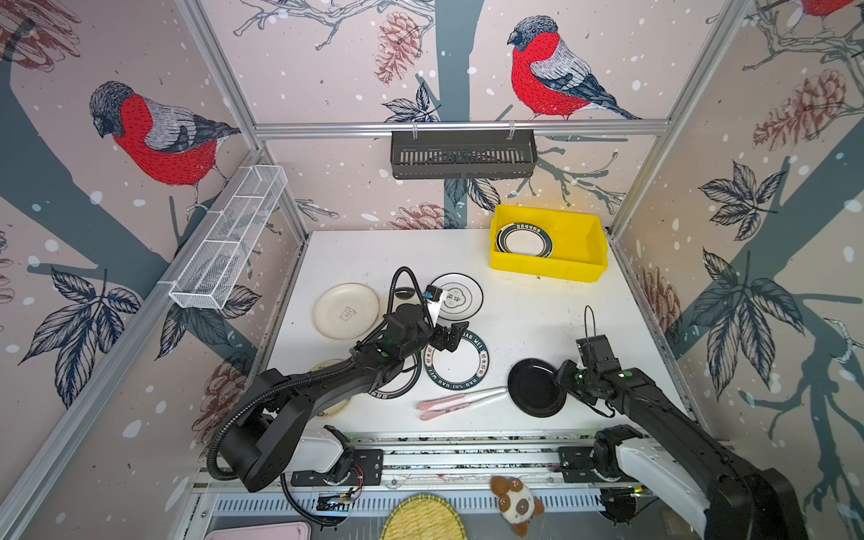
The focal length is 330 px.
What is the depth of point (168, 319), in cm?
68.7
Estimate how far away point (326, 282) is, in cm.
110.6
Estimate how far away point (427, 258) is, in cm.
117.6
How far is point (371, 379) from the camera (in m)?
0.60
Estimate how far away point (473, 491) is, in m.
0.71
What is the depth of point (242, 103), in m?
0.90
